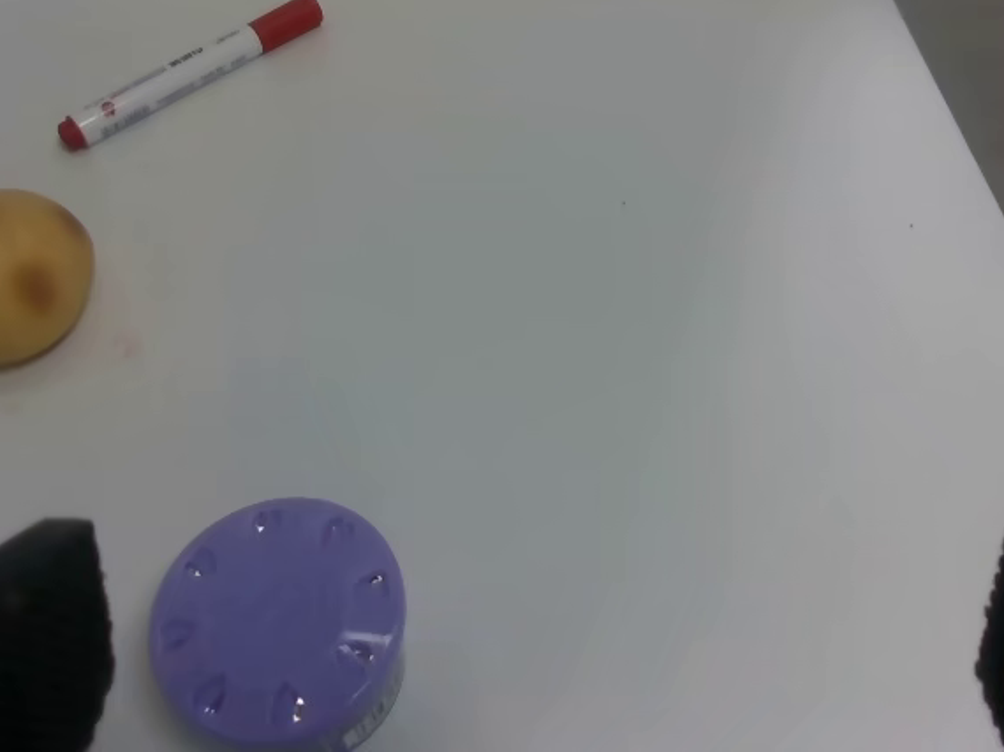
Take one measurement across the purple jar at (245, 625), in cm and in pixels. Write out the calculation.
Real span: about 7.5 cm
Opposite edges: (150, 625), (404, 625)
Apparent span = 404 - 150 = 254 px
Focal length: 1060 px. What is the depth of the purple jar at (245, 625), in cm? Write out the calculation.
Depth = focal length * real span / apparent span = 1060 * 7.5 / 254 = 31.3 cm
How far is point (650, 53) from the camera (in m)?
0.552
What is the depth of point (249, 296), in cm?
46.2
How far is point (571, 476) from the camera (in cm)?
40.7
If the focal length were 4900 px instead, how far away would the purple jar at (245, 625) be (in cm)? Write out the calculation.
Depth = focal length * real span / apparent span = 4900 * 7.5 / 254 = 144.7 cm
